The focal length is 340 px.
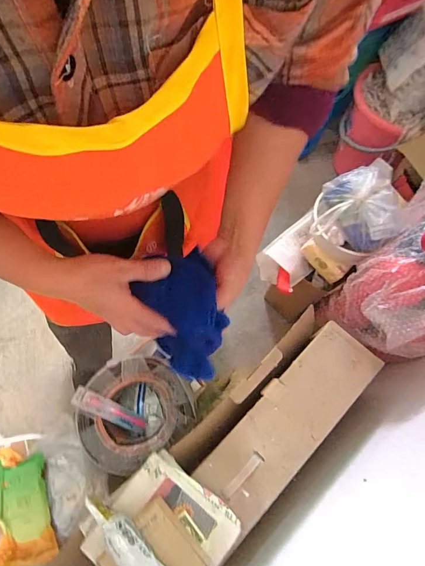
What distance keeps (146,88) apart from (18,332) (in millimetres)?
1126

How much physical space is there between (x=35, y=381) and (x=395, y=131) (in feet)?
4.522

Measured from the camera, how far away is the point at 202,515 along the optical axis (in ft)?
2.018

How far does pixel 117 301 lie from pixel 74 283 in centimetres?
4.7

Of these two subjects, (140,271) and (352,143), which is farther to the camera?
(352,143)

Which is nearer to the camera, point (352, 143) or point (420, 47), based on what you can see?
point (420, 47)

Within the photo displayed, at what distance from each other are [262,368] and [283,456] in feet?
0.608

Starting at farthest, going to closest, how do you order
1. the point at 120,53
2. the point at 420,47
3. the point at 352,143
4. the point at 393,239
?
the point at 352,143, the point at 420,47, the point at 393,239, the point at 120,53

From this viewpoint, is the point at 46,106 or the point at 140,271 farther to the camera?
the point at 140,271

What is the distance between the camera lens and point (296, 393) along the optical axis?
741mm

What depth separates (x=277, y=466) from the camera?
2.187 ft

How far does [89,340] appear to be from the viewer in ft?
2.943

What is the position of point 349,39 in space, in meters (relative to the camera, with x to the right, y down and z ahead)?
(0.112, -0.200, 0.302)

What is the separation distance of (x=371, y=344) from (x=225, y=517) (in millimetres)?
503

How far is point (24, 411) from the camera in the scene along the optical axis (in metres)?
0.998

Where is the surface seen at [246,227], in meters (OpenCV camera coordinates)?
(0.039, -0.063, 0.405)

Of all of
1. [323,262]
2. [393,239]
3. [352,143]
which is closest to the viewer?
[393,239]

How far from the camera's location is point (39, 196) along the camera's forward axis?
278 millimetres

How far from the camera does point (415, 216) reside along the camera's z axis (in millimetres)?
892

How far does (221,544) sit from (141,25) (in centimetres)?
73.9

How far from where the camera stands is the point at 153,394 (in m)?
0.865

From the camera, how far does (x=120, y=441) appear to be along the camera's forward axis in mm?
751

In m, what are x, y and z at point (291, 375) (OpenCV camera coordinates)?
(0.178, 0.213, 0.760)
